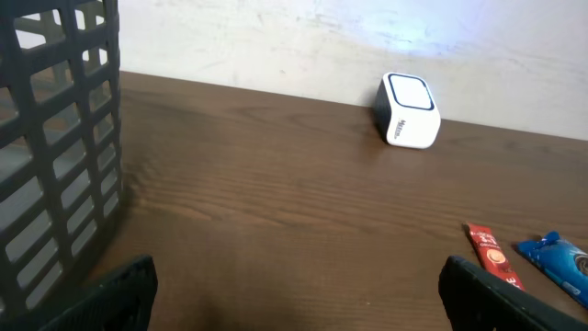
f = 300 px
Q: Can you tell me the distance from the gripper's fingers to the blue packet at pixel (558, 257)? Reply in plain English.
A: The fingertips are 0.358 meters from the blue packet at pixel (558, 257).
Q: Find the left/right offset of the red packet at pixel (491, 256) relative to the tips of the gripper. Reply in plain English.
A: Around 0.208 meters right.
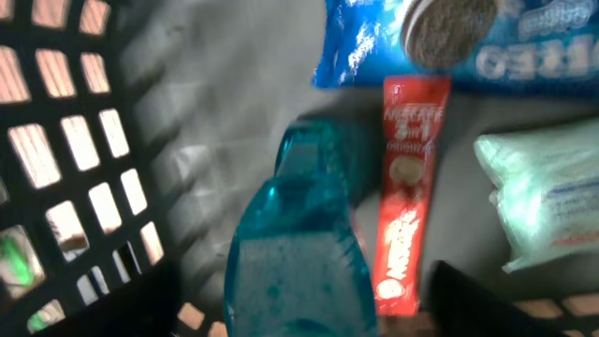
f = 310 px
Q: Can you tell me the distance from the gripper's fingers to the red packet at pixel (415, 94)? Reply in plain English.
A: The fingertips are 0.111 meters from the red packet.
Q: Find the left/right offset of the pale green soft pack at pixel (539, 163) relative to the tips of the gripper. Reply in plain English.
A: Around 0.132 meters right.
